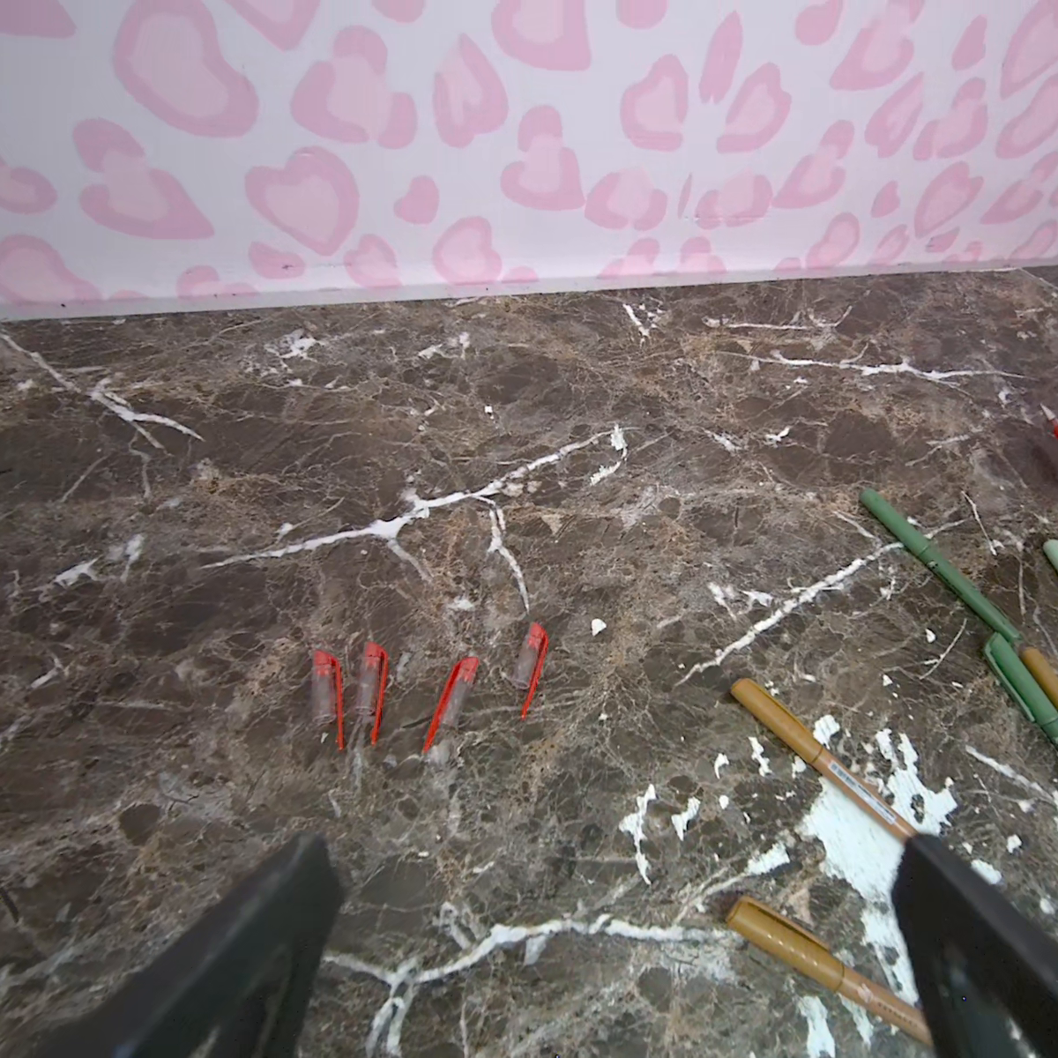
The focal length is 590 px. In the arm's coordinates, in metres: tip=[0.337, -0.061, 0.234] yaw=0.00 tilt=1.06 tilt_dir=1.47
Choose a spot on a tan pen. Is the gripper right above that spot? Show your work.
Tan pen: at (769, 931)
Where the gripper would land: (516, 927)
Offset right in the picture ≈ 0.121 m
Offset up in the picture ≈ -0.003 m
Picture right, in the arm's axes = (cos(yaw), sin(yaw)) = (cos(0.00), sin(0.00)) = (1.000, 0.000)
Picture up, in the arm's axes = (-sin(yaw), cos(yaw)) = (0.000, 1.000)
Move = offset right × picture right + offset up × picture up = 0.121 × (1.000, 0.000) + (-0.003) × (0.000, 1.000) = (0.121, -0.003) m
Goal = tip + move = (0.337, -0.061) + (0.121, -0.003) = (0.458, -0.064) m
Length of the move = √(0.121² + (-0.003)²) = 0.121 m
Lined up (within 0.02 m)? 0.121 ≥ 0.02, so no
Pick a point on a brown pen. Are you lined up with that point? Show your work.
Brown pen: at (1033, 659)
Where the gripper would land: (516, 927)
Offset right in the picture ≈ 0.334 m
Offset up in the picture ≈ 0.140 m
Picture right, in the arm's axes = (cos(yaw), sin(yaw)) = (cos(0.00), sin(0.00)) = (1.000, 0.000)
Picture up, in the arm's axes = (-sin(yaw), cos(yaw)) = (0.000, 1.000)
Move = offset right × picture right + offset up × picture up = 0.334 × (1.000, 0.000) + 0.140 × (0.000, 1.000) = (0.334, 0.140) m
Goal = tip + move = (0.337, -0.061) + (0.334, 0.140) = (0.671, 0.079) m
Length of the move = √(0.334² + 0.140²) = 0.362 m
Lined up (within 0.02 m)? 0.362 ≥ 0.02, so no
